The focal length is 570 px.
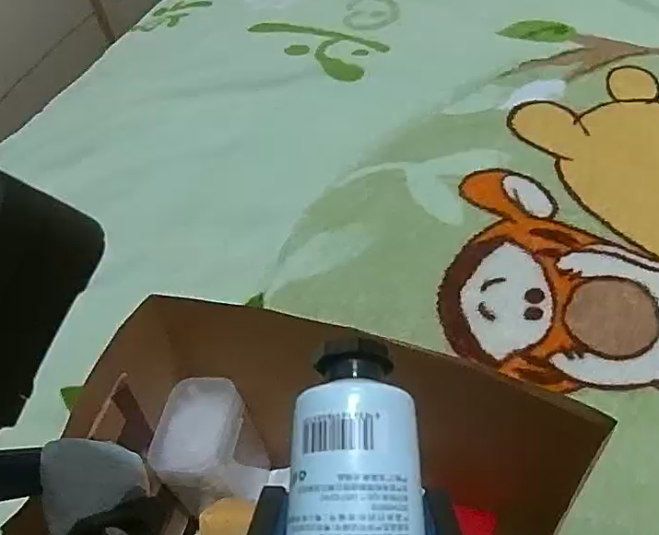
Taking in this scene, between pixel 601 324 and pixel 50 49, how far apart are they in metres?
1.337

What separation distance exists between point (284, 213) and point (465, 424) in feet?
0.935

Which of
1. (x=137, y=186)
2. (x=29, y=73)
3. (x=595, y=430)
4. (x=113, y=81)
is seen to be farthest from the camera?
(x=29, y=73)

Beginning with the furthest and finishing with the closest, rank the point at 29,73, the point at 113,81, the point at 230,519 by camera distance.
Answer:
1. the point at 29,73
2. the point at 113,81
3. the point at 230,519

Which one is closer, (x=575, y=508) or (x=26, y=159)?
(x=575, y=508)

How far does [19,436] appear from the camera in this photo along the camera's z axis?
1.275ft

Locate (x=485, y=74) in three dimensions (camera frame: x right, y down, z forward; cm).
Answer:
(16.3, -21.3, 57.1)

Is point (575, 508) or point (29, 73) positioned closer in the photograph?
point (575, 508)

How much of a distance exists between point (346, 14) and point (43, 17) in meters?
0.889

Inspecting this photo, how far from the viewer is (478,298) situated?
412 millimetres

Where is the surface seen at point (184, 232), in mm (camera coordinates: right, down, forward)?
(-126, -33, 486)

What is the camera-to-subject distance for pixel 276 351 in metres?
0.274

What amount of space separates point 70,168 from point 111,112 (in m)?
0.091

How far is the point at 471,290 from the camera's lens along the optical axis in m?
0.417

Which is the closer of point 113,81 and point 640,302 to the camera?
point 640,302

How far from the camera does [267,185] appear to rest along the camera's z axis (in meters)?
0.505

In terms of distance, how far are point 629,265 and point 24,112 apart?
1306 mm

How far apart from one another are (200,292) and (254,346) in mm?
184

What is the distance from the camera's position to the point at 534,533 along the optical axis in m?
0.275

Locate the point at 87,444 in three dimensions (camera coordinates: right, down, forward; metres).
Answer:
(-0.090, 0.062, 0.187)

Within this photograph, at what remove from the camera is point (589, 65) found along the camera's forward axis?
1.850ft

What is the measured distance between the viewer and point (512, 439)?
9.17 inches

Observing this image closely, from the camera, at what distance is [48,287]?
0.075m
